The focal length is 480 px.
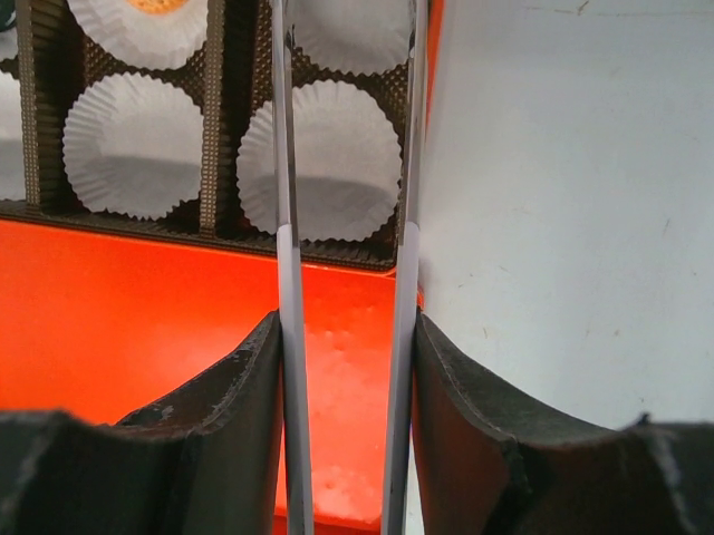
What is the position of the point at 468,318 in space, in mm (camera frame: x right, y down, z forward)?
(68, 31, 295)

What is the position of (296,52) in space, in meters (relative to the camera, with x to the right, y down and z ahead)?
(-0.032, -0.112, 0.250)

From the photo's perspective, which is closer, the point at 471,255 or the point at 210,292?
the point at 471,255

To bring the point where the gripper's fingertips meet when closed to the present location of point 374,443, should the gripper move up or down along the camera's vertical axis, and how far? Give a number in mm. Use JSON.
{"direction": "down", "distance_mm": 100}

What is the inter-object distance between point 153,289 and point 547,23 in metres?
0.282

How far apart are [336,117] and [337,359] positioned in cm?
14.9

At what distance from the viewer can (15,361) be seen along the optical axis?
347 mm

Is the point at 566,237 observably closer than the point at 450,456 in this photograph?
No

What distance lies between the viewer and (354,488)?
332mm

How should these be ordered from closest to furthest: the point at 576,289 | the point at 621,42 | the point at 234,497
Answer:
the point at 234,497 < the point at 621,42 < the point at 576,289

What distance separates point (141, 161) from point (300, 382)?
0.221 meters

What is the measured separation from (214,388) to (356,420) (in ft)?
0.809

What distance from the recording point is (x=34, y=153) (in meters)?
0.259

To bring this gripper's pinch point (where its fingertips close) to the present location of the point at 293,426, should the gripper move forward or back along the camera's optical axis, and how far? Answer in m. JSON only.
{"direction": "back", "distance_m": 0.019}

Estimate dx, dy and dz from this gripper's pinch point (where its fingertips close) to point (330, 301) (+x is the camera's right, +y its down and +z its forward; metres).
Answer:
(-0.014, 0.004, 0.152)

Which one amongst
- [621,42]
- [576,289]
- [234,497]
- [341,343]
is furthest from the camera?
[341,343]

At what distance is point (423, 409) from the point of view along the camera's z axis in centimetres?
10.5

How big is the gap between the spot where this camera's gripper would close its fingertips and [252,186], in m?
0.149

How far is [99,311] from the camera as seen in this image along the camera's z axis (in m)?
0.326

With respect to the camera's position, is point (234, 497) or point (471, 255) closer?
point (234, 497)

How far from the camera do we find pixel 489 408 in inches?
3.05

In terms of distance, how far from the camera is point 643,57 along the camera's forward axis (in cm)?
24.9

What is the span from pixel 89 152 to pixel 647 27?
0.316 meters

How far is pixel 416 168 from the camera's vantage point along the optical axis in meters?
0.258

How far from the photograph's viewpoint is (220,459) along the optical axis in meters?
0.062

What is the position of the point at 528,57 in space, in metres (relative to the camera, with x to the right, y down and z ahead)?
(0.092, -0.113, 0.257)

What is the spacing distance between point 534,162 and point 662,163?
6.7 centimetres
